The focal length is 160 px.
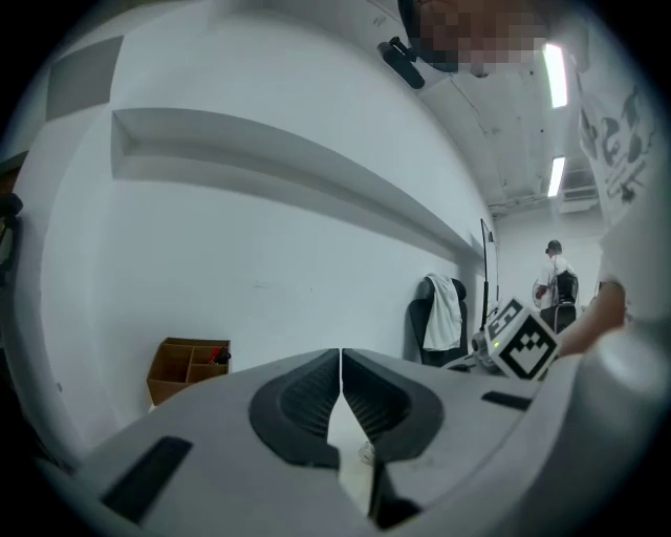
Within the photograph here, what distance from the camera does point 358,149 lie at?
1.601ft

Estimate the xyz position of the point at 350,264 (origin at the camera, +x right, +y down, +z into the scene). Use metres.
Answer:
(0.054, -0.012, 0.648)

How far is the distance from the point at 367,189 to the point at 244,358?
0.786m

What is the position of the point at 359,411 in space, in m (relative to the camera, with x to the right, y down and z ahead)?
(0.014, 0.094, 0.082)

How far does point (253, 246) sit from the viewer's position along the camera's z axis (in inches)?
17.86

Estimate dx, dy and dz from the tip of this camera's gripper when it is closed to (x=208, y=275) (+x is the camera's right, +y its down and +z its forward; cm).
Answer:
(-37.8, -3.2, 26.9)

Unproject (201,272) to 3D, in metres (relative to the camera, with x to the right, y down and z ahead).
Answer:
(-0.386, 0.013, 0.370)

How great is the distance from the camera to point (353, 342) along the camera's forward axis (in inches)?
25.22

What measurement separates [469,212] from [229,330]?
205.8 cm

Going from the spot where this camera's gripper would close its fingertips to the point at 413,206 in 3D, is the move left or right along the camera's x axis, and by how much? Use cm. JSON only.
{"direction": "right", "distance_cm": 37.8}

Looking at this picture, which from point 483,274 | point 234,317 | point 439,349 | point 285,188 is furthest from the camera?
point 483,274

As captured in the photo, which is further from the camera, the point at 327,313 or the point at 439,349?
the point at 439,349

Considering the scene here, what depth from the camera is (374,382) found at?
0.231 ft

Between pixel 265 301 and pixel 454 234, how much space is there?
1.288m

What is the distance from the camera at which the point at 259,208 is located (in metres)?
0.466

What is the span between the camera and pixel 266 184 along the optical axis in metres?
0.479

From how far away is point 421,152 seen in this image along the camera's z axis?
79.1 centimetres

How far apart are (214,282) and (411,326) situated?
3.267 ft

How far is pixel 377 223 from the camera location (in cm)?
75.2

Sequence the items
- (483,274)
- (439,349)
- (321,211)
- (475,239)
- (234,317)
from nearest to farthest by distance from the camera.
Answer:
(234,317) → (321,211) → (439,349) → (475,239) → (483,274)

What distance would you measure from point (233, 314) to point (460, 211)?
1.642 m

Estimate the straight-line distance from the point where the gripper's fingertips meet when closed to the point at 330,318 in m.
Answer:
0.497

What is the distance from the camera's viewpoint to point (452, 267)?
1.297 meters

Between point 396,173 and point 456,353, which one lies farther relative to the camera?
point 456,353

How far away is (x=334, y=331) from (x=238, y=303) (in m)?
0.364

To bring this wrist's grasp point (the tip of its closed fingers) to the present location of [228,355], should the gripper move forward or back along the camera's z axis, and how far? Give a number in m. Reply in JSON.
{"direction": "forward", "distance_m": 0.213}

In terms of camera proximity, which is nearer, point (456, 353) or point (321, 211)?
point (321, 211)
